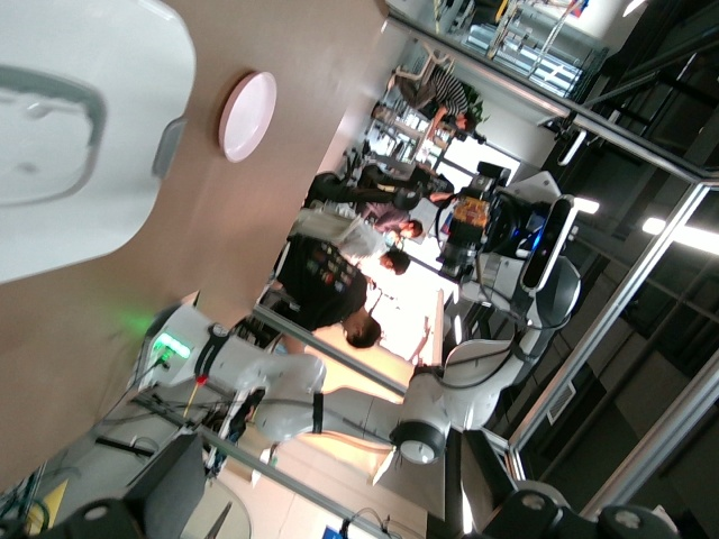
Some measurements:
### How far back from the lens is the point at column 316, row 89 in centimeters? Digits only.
119.1

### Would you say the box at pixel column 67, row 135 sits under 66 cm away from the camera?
Yes.

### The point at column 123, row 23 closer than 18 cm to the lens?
No.

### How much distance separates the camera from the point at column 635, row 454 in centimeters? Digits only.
109.2

